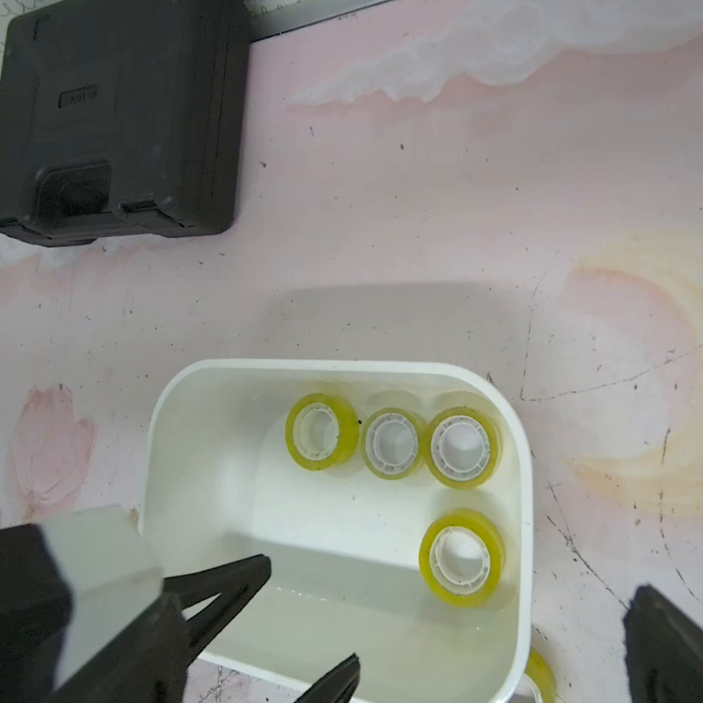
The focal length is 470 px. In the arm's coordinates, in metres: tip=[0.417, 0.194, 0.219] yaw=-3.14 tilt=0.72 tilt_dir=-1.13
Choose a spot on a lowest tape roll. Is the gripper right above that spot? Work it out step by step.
Lowest tape roll: pixel (460, 559)
Going straight down, the gripper lands at: (520, 502)
Gap right in the image: about -0.037 m
Gap up in the image: about -0.033 m
Image right, in the arm's axes = (cos(yaw), sin(yaw)) = (cos(-3.14), sin(-3.14)) = (-1.000, -0.002)
Image up, in the arm's axes = (-sin(yaw), cos(yaw)) = (0.002, -1.000)
Move = gap right * image right + gap up * image up = -0.037 * (-1.000, -0.002) + (-0.033) * (0.002, -1.000) = (0.037, 0.033) m
Target = tip + move = (0.417, 0.194) + (0.037, 0.033) = (0.454, 0.227) m
Distance to move = sqrt(0.037^2 + 0.033^2) = 0.050 m
Lined up (within 0.02 m)? 0.050 >= 0.02, so no
